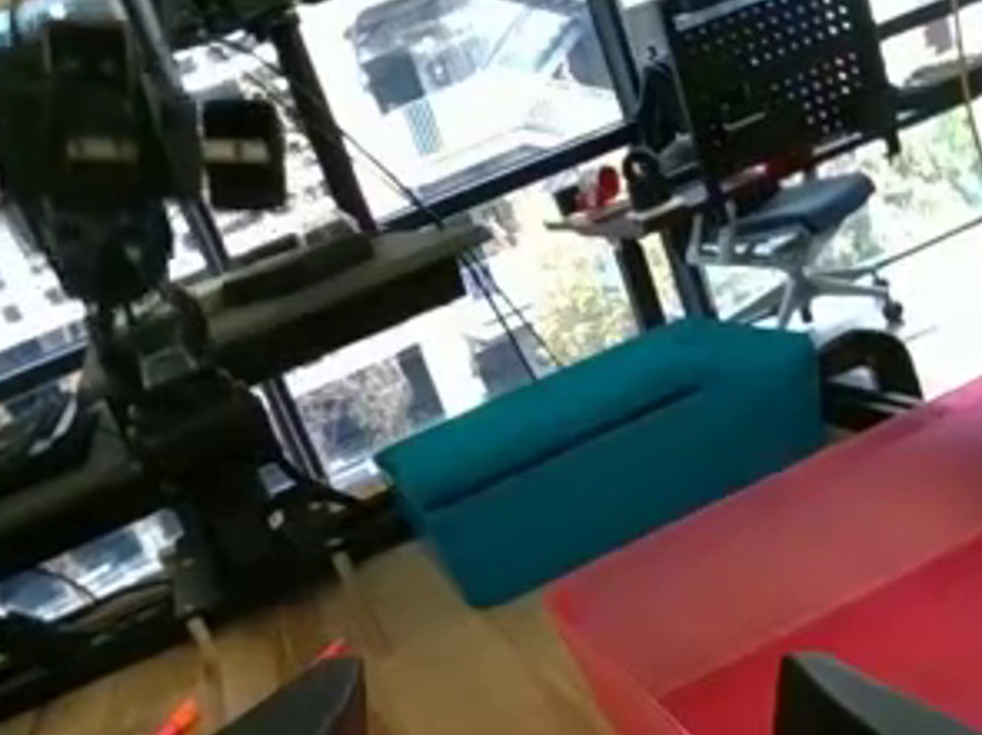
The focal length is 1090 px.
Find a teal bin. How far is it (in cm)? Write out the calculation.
Pixel: (667, 424)
Endpoints: (419, 537), (813, 358)
Apparent size = √((813 - 419)² + (537 - 358)²) = 433 px
Real size ≈ 25.6 cm
Depth = focal length × real size / apparent size = 1090 × 25.6 / 433 = 64.4 cm
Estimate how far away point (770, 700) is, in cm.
43.7
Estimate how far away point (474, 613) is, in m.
0.612
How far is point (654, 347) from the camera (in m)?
0.773
